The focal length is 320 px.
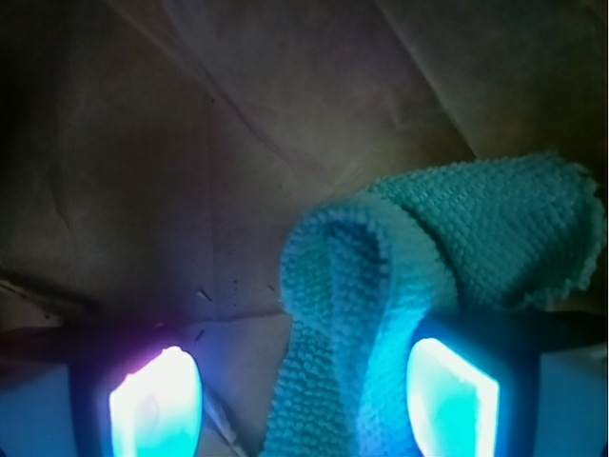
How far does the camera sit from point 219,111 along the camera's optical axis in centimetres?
7.3

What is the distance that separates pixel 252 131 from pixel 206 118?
11 mm

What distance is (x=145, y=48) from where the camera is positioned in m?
0.070

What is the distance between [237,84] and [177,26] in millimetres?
19

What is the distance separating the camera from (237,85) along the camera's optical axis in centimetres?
7.2

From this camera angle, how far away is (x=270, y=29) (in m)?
0.068

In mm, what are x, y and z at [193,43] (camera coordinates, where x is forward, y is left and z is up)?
(70, 22, 43)

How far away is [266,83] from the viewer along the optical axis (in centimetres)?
7.1

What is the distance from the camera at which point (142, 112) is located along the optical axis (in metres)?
0.072

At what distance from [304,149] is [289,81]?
0.051ft

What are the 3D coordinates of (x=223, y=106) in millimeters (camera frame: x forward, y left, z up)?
(73, 16, 30)

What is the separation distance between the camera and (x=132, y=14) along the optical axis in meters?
0.067

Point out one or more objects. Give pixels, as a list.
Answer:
- blue cloth [428,258]

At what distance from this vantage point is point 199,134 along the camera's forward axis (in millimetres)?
73
